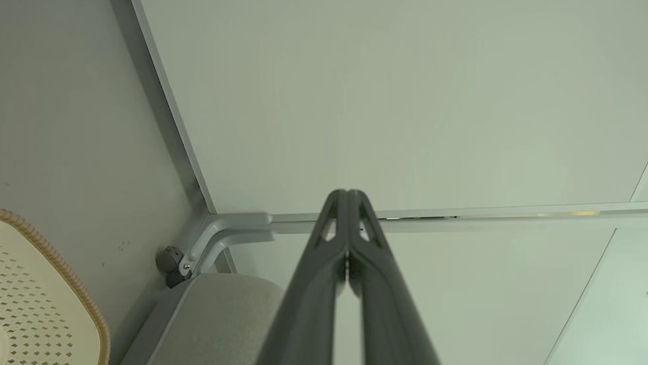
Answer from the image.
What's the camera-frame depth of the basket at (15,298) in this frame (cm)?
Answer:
41.0
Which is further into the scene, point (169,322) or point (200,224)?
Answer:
point (200,224)
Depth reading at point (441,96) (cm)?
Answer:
69.6
